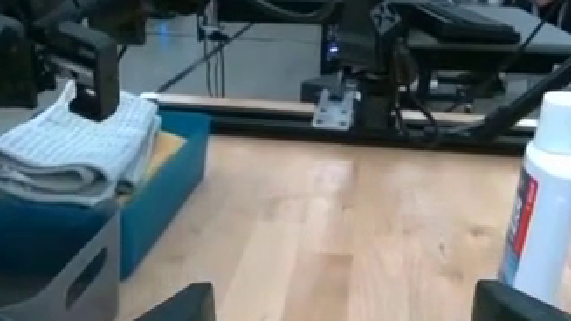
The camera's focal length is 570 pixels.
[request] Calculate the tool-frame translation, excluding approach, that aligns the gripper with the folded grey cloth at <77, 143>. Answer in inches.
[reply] left by 7.7 in, down by 2.6 in
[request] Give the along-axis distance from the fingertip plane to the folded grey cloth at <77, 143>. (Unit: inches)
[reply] 15.1 in
